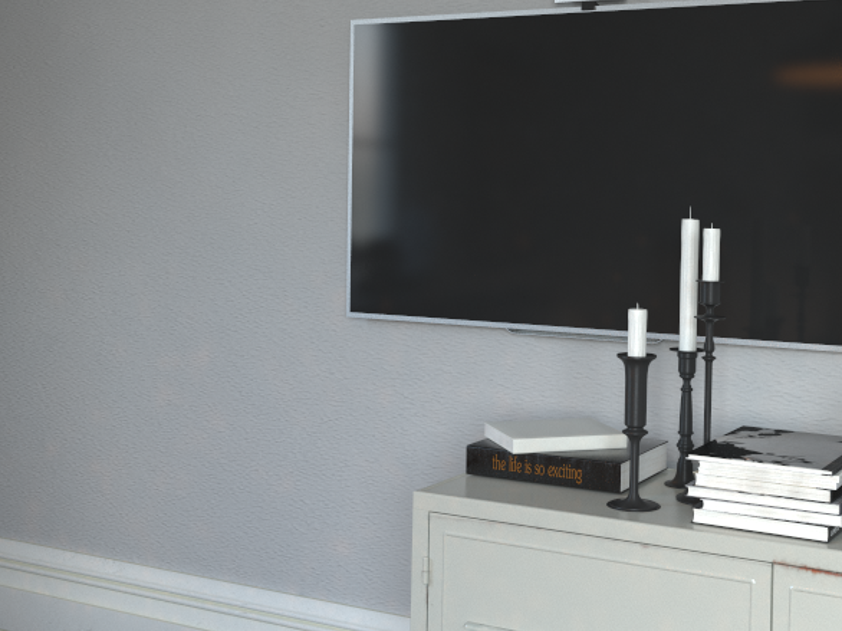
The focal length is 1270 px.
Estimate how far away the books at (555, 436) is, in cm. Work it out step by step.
Opposite edges: (487, 438), (623, 432)
Physical size ~ 23.0 cm
Size in pixels = sqrt((623 - 487)**2 + (438 - 432)**2) = 136 px
Distance = focal length * physical size / size in pixels = 1270 * 23.0 / 136 = 214.8 cm
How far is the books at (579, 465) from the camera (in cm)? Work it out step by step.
Opposite edges: (466, 467), (667, 465)
Physical size ~ 34.0 cm
Size in pixels = sqrt((667 - 466)**2 + (467 - 465)**2) = 201 px
Distance = focal length * physical size / size in pixels = 1270 * 34.0 / 201 = 214.8 cm
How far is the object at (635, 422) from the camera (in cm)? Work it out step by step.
Opposite edges: (633, 307), (633, 511)
Physical size ~ 30.8 cm
Size in pixels = 511 - 307 = 204 px
Distance = focal length * physical size / size in pixels = 1270 * 30.8 / 204 = 191.7 cm
